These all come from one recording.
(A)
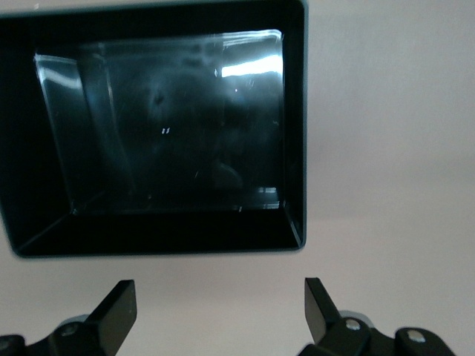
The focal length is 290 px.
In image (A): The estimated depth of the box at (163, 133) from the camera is three hundred seventy-six millimetres.
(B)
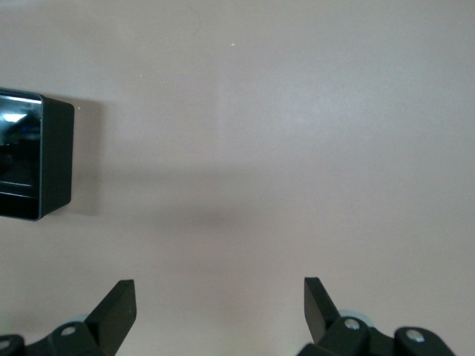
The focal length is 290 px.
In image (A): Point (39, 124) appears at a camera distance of three hundred sixty-one millimetres.
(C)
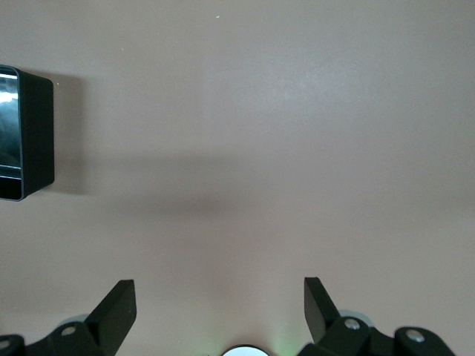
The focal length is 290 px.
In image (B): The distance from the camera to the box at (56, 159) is five hundred sixty-six millimetres.
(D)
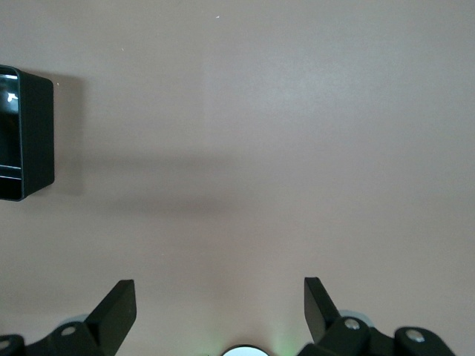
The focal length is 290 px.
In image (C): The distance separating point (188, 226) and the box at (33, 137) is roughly three hundred forty-eight millimetres.
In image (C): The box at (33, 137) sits five hundred thirty-nine millimetres from the camera.
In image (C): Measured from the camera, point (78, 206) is six hundred forty-five millimetres away.
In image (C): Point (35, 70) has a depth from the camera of five hundred seventy-nine millimetres.
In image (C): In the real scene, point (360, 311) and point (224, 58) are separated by six hundred forty-six millimetres, point to point.
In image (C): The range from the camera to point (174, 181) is six hundred twenty-two millimetres.
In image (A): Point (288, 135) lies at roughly three hundred fifty-two millimetres from the camera.
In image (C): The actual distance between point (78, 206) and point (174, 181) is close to two hundred thirty-one millimetres.
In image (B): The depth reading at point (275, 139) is five hundred eighty-four millimetres.
